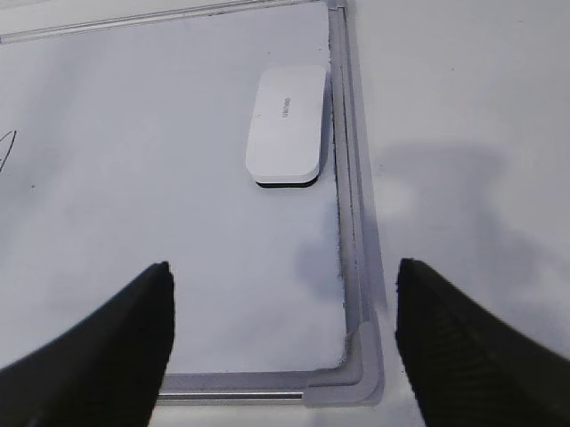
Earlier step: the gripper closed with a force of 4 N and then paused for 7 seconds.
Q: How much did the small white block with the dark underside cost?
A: I can't tell its price from the photo.
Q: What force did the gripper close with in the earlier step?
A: 4 N
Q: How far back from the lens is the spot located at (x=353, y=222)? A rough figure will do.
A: 33 cm
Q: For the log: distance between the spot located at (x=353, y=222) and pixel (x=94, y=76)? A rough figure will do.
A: 34 cm
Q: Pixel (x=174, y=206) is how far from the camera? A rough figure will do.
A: 36 cm
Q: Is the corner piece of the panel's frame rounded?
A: Yes, the grey corner piece is rounded.
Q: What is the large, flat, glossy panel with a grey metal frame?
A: A whiteboard
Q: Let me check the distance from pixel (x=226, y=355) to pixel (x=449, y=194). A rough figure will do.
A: 20 cm
